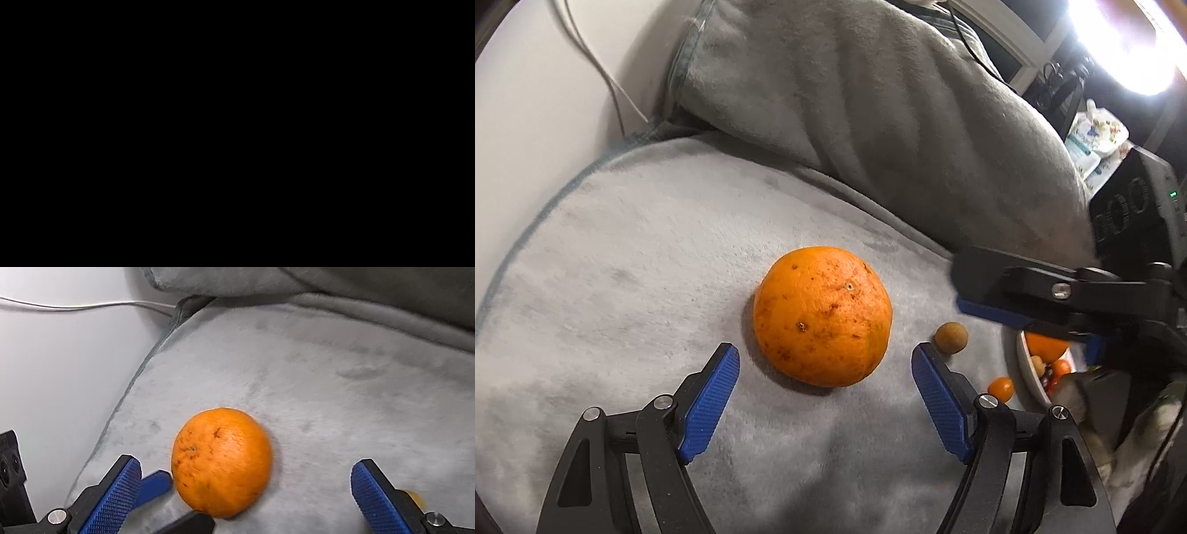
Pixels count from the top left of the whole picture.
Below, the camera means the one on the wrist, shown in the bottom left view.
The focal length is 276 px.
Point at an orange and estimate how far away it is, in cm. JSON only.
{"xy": [222, 463], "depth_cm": 15.4}
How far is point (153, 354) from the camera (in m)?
0.34
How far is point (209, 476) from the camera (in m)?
0.15
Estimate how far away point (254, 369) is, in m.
0.24
